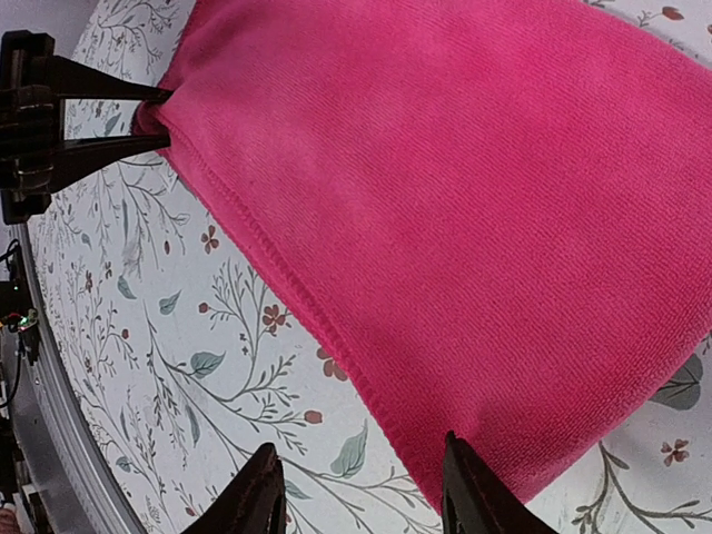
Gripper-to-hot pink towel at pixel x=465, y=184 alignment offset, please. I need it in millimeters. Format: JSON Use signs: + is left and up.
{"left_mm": -31, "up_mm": 62}
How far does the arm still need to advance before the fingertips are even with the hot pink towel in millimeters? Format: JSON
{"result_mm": 47}
